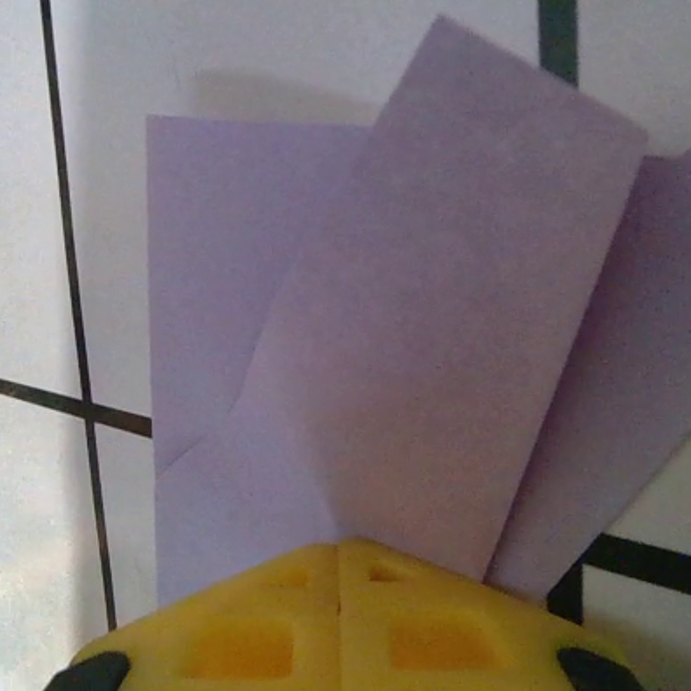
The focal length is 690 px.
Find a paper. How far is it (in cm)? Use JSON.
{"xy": [414, 337], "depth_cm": 8.1}
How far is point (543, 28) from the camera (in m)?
0.066
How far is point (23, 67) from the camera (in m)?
0.138
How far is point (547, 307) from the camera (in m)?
0.070
